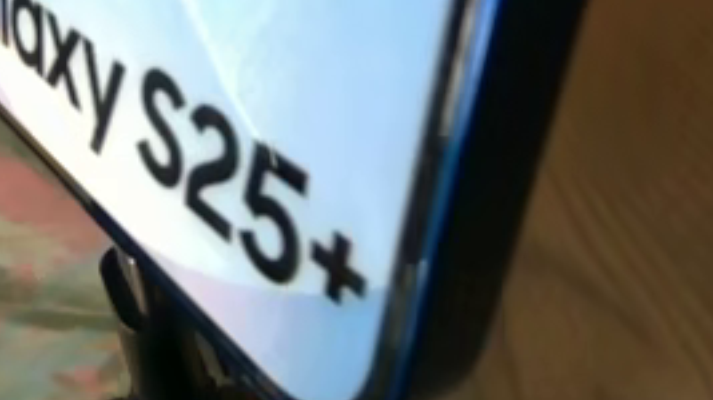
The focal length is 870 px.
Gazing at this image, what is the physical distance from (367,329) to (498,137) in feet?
0.04

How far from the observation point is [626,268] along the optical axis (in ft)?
1.27

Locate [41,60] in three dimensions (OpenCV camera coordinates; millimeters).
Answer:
(-28, -12, 72)

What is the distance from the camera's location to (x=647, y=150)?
38.9 centimetres

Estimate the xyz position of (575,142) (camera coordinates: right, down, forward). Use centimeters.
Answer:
(9.3, -2.6, 41.2)

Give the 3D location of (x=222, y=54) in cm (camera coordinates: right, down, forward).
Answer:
(-0.8, -0.9, 5.2)

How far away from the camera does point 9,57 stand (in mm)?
77

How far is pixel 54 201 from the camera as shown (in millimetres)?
1021

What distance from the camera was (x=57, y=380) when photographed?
1289 mm

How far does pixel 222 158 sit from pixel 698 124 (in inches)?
13.81

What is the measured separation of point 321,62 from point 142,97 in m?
0.02

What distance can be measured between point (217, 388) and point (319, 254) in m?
0.05

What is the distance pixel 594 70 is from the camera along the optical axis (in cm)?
41.2

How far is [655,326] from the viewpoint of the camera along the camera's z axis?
0.38m

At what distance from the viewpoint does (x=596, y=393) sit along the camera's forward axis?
1.269 ft

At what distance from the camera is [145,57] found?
5.9 centimetres

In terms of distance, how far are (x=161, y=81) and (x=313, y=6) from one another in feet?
0.05
